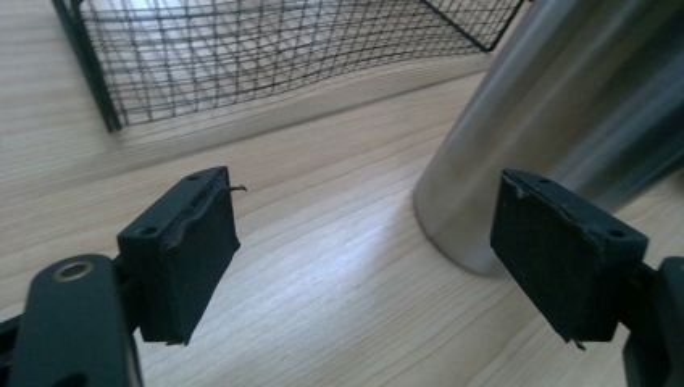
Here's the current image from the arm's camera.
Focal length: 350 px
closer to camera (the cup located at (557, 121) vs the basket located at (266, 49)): The cup
